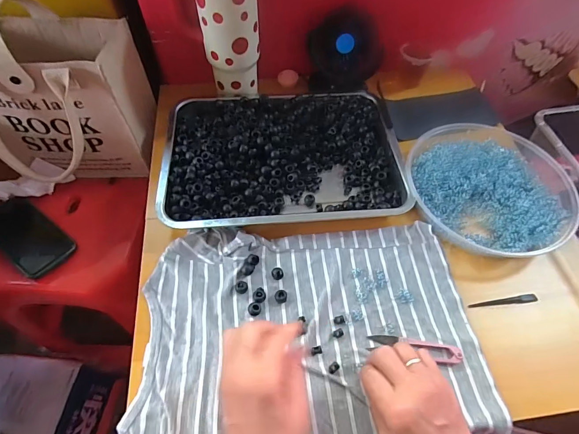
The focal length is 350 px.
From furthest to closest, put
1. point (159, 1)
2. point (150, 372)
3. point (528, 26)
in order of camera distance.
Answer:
point (528, 26)
point (159, 1)
point (150, 372)

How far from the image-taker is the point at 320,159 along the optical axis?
53.4 centimetres

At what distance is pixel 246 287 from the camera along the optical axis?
428 mm

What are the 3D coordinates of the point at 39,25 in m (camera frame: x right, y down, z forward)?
(-0.366, -0.281, 0.506)

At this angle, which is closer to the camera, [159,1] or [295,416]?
[295,416]

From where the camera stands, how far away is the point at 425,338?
0.401 meters

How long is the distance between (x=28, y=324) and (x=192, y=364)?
1.577ft

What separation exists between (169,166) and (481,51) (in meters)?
0.623

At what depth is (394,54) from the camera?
2.135 ft

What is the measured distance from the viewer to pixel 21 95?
471 millimetres

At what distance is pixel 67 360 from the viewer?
27.28 inches

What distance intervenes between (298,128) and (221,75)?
0.151 m

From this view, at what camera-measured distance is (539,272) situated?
0.453 m

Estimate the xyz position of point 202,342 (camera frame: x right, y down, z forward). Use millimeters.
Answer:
(-99, 144, 395)

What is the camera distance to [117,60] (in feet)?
1.613

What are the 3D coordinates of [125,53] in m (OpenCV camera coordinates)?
(-0.244, -0.244, 0.514)

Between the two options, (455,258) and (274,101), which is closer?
(455,258)

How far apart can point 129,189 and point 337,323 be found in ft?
1.384

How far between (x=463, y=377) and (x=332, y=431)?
6.16 inches

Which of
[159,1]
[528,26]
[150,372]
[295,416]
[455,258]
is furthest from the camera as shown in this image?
[528,26]

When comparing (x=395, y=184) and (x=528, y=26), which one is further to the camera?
(x=528, y=26)

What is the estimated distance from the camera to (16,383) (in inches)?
26.76

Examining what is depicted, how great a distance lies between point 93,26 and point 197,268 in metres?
0.390
